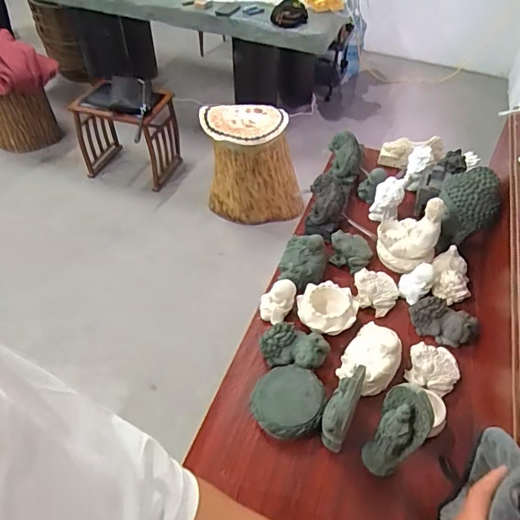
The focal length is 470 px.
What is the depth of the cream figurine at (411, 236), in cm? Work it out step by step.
Edge pixels: (376, 247), (444, 216)
Real span ≈ 14.9 cm
Apparent span = √((444 − 376)² + (247 − 216)²) = 75 px
Depth = focal length × real span / apparent span = 470 × 14.9 / 75 = 93.4 cm
